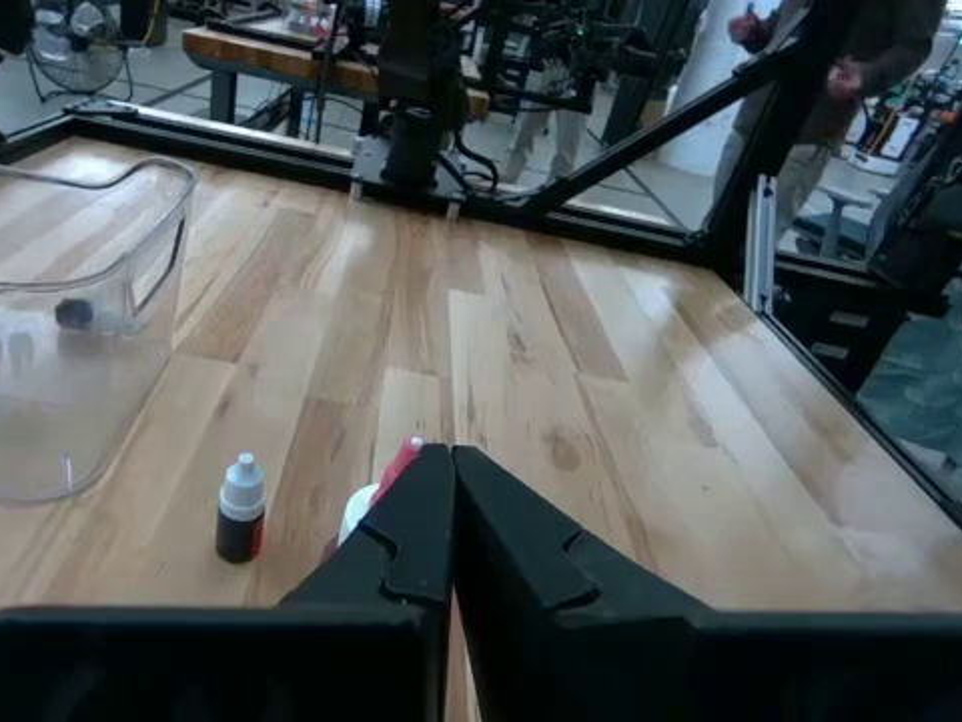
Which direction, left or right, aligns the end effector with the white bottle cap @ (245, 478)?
Left
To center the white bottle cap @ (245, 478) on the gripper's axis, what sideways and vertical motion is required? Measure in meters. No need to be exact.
0.07 m left, 0.07 m down
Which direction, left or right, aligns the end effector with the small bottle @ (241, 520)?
Left
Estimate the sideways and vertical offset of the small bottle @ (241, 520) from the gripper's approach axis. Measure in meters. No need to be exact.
0.07 m left, 0.09 m down
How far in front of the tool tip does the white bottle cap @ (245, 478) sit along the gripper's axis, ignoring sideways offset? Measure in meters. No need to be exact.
0.13 m
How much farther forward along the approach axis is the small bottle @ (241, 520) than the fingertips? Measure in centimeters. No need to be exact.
13 cm
